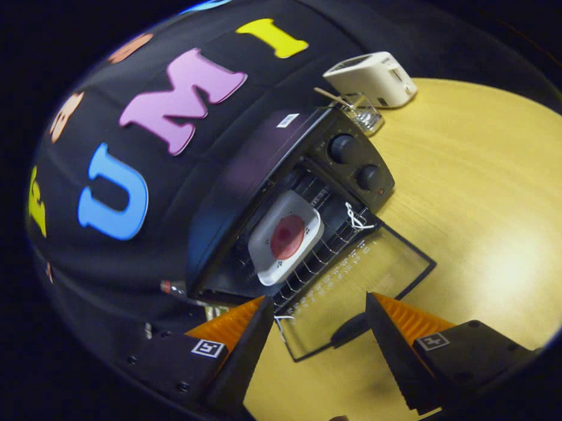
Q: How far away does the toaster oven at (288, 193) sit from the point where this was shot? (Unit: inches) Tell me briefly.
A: Roughly 14.4 inches from the viewpoint.
